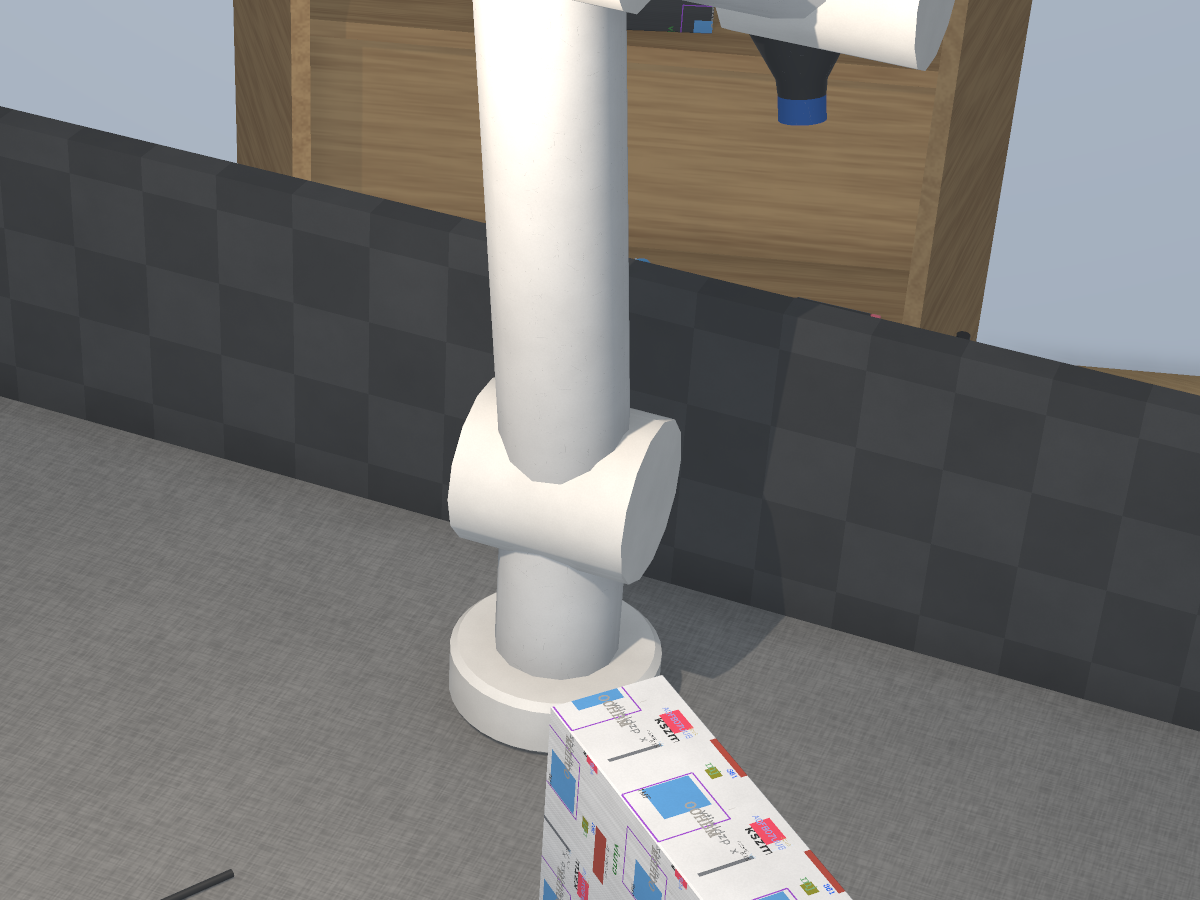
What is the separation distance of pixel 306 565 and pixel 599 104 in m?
0.462

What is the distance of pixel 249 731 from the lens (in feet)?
4.396

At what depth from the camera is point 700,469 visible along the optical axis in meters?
1.426

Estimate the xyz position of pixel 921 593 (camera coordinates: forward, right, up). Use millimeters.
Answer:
(1411, 185, -82)

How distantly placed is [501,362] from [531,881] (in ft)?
0.872

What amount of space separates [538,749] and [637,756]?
0.255 meters

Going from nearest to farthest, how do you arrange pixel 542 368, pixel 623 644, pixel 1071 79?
pixel 542 368, pixel 623 644, pixel 1071 79

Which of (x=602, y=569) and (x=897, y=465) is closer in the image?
(x=602, y=569)

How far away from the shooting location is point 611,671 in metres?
1.346

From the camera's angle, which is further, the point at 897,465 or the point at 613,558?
the point at 897,465

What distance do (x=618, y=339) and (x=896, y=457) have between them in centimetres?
22.9

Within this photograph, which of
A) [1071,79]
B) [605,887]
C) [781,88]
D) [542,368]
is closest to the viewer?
[605,887]

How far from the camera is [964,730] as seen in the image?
4.515 ft

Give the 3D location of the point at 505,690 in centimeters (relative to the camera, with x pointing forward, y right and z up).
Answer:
(132.7, -5.1, -13.0)

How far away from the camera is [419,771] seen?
132.0 centimetres

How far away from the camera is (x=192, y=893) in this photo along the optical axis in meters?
1.229

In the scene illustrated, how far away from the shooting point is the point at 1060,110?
3.288 m

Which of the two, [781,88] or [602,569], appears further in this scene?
[781,88]

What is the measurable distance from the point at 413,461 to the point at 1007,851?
44.0 cm

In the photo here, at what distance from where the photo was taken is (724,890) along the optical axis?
1.016 meters

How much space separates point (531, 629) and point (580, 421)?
14.5 centimetres

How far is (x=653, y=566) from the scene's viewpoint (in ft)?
4.838

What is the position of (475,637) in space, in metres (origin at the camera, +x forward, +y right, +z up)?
(1.364, -0.069, -0.104)
